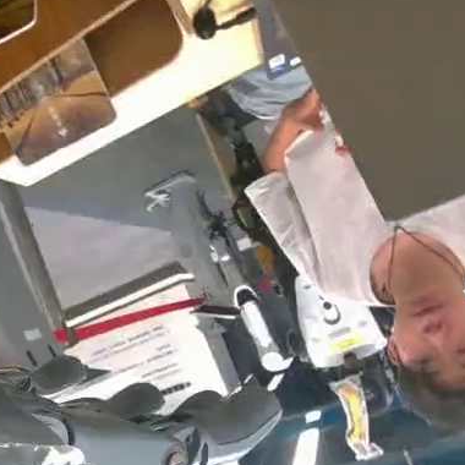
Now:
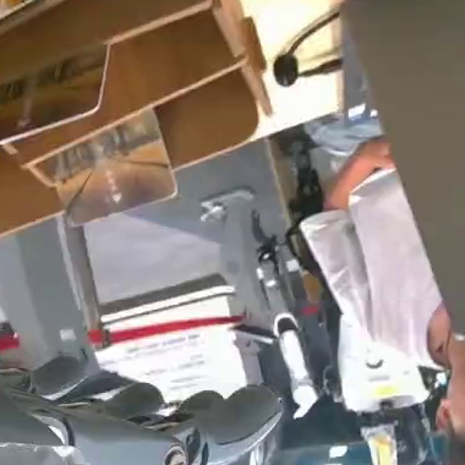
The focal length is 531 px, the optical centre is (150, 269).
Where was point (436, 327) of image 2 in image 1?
[377, 270]
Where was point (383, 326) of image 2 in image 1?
[330, 276]
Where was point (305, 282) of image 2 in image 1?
[257, 252]
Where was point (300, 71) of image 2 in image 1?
[218, 24]
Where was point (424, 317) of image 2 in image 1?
[365, 261]
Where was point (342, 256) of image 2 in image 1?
[286, 215]
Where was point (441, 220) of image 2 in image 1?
[361, 126]
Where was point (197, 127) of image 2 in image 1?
[127, 57]
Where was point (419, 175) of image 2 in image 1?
[336, 91]
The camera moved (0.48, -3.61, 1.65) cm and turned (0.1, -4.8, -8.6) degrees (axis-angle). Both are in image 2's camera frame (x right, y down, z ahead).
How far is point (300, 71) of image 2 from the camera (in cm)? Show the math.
Same point in image 1: (218, 24)
Lens distortion: small
With the camera's turn undone = (218, 24) rotated by (-0.1, 4.8, 8.6) degrees = (300, 37)
Disparity in y = 37 - 71 = -34 px
Pixels from centre = 37 - 269 = -232 px
Depth = (focal length · move down - pixels from centre · move ahead) / disparity = (531 · (-3.61) - (-232) · 1.65) / (-34) = (-1916.91 - (-382.8)) / (-34) = -1534.11 / (-34) = 45.1 cm
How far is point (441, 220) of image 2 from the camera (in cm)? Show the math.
Same point in image 1: (361, 126)
Lens distortion: small
With the camera's turn undone = (361, 126) rotated by (-0.1, 4.8, 8.6) degrees = (434, 159)
Disparity in y = 159 - 220 = -61 px
Pixels from centre = 159 - 269 = -110 px
Depth = (focal length · move down - pixels from centre · move ahead) / disparity = (531 · (-3.61) - (-110) · 1.65) / (-61) = (-1916.91 - (-181.5)) / (-61) = -1735.41 / (-61) = 28.4 cm
